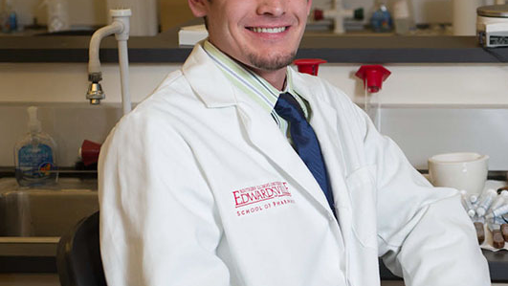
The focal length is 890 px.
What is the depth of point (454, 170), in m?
1.81
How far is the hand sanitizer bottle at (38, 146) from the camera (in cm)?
205.9
